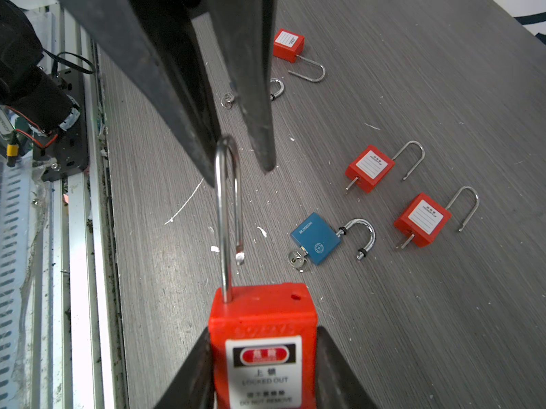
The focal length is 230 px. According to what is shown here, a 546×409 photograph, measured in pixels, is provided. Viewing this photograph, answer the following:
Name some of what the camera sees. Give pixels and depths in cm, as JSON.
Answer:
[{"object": "blue metal padlock", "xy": [316, 239], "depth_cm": 26.2}, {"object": "white warning label", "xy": [265, 378], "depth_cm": 8.2}, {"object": "silver key", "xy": [297, 259], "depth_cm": 26.5}, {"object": "grey wood-grain table", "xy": [449, 319], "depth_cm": 24.6}]

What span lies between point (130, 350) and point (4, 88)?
1.020 ft

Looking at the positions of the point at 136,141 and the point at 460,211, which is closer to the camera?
the point at 460,211

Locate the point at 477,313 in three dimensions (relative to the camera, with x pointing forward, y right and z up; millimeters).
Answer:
(248, 213, -106)

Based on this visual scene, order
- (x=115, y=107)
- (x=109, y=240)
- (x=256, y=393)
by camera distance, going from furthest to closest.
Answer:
(x=115, y=107)
(x=109, y=240)
(x=256, y=393)

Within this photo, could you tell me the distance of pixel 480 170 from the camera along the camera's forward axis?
310 millimetres

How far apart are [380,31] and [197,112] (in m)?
0.476

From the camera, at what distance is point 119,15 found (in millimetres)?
59

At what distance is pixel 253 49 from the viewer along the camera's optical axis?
0.066 m

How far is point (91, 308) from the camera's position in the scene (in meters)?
0.251

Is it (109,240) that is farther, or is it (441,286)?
(109,240)

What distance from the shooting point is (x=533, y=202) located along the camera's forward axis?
29.4cm

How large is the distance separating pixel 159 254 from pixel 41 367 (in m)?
0.151

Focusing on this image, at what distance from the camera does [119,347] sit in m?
0.239

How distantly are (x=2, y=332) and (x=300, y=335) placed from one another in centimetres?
35.4

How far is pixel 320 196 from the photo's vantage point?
0.980ft

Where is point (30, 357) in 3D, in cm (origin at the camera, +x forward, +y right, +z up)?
(22.9, -25.5, -15.0)

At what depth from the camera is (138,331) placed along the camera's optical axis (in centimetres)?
24.3
